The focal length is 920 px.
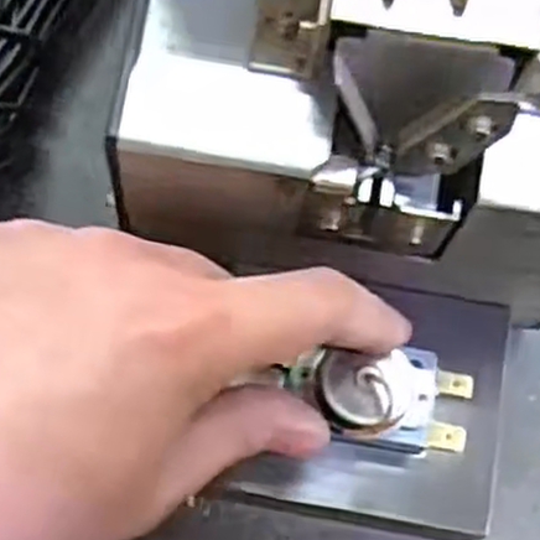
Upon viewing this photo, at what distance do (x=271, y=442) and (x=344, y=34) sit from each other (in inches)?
3.87

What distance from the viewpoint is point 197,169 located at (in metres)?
0.23

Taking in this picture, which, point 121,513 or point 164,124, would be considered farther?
point 164,124

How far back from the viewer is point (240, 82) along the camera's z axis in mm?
229

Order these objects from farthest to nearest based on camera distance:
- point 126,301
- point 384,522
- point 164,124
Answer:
point 384,522, point 164,124, point 126,301

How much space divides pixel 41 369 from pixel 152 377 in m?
0.02

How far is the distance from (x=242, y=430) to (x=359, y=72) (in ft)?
0.29

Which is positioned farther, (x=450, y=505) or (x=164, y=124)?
(x=450, y=505)

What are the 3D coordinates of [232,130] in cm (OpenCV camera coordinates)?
(-0.9, -3.3, 22.5)

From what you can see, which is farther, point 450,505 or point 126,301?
point 450,505

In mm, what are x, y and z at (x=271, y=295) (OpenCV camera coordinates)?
(0, 6, 206)

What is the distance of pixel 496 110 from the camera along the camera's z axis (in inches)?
8.43

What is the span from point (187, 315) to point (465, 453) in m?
0.10

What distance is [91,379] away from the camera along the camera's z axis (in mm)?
177

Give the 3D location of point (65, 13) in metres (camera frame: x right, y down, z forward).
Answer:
(-0.065, -0.080, 0.297)

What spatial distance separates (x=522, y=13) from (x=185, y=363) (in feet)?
0.33

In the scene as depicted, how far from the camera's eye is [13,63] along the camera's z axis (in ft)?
0.94

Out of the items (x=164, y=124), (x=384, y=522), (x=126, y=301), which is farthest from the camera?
(x=384, y=522)

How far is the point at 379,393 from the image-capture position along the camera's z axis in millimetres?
241

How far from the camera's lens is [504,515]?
27.5 centimetres

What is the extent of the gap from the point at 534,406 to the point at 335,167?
114mm

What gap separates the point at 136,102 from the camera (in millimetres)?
224

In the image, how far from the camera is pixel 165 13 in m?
0.23
